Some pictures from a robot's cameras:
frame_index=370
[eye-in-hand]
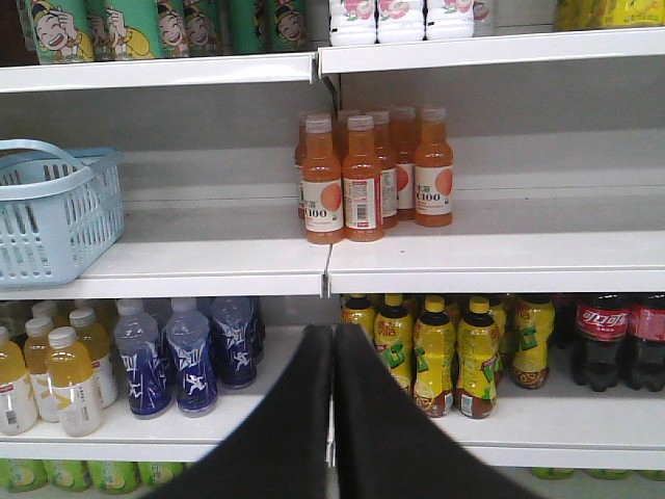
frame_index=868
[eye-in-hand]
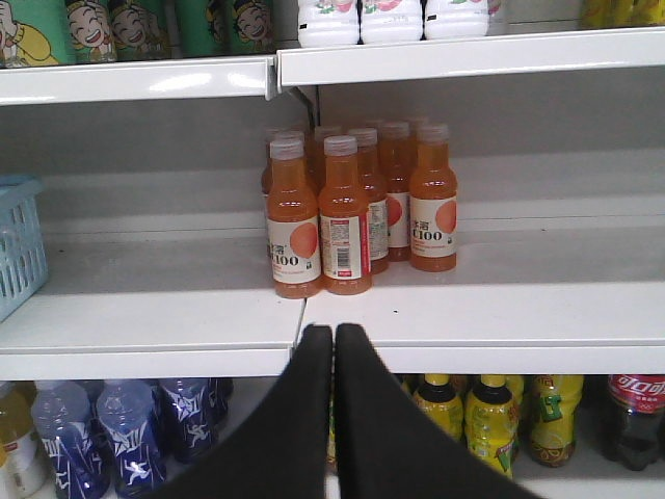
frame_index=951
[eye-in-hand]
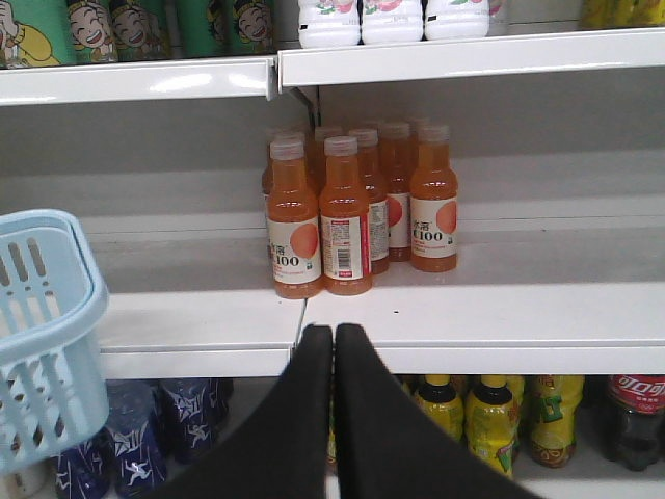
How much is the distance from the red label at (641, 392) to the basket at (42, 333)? 0.709 meters
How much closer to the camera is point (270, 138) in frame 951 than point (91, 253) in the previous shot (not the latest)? 0.120 meters
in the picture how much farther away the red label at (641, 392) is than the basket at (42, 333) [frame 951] 0.320 meters
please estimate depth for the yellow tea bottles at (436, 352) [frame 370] 0.828 meters
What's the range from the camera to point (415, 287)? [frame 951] 0.665 meters
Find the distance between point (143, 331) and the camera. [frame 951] 0.600 meters
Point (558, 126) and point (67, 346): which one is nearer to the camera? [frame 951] point (67, 346)
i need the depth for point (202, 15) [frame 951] 0.714 meters
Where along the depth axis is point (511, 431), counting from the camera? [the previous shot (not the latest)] 0.646 meters
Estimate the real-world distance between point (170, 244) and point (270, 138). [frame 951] 0.275 meters
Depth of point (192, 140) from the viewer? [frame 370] 1.039 meters
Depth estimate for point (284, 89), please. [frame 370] 0.989 meters
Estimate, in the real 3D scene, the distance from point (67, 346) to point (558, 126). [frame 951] 0.721 meters
